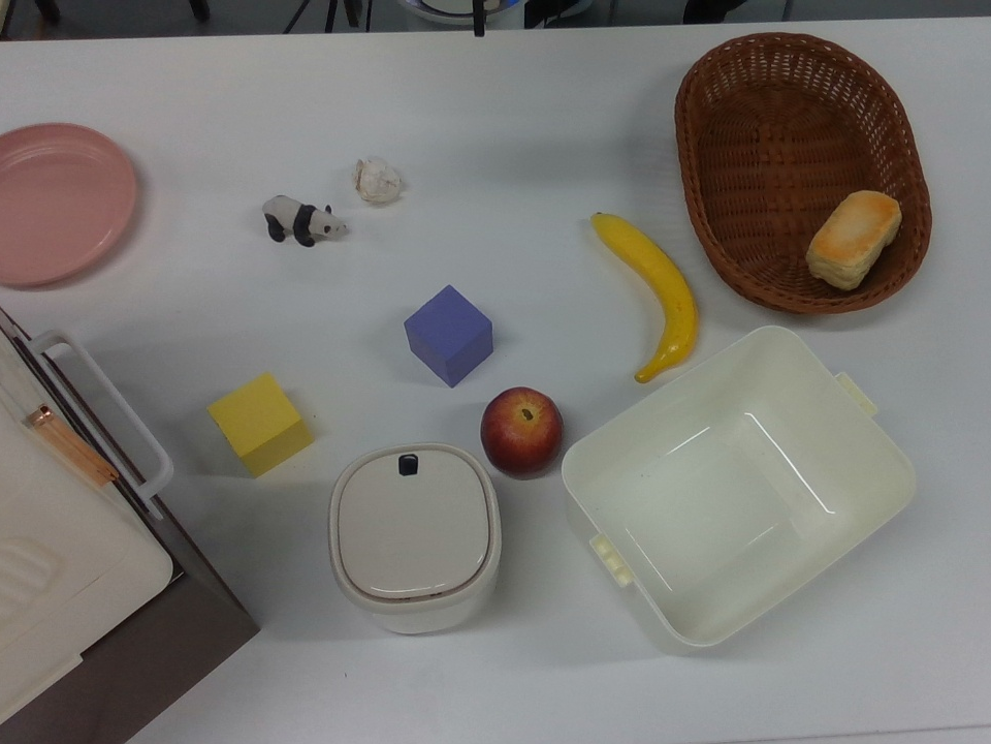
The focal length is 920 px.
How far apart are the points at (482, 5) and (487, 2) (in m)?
0.005
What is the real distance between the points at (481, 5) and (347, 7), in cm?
9.7
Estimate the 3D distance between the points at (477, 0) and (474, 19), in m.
0.02
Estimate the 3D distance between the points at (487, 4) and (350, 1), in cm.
9.9
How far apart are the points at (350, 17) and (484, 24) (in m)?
0.10
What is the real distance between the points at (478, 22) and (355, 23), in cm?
9.3
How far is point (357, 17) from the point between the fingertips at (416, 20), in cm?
4.3
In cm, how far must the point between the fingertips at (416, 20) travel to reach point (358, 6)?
4.3
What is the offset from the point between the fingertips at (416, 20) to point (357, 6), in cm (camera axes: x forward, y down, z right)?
-0.8, -0.7, -4.2
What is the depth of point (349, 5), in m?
0.66
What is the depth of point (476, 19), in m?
0.66
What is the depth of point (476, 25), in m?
0.67
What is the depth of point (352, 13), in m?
0.67
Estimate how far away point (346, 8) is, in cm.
66.2
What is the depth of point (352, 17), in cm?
67.0
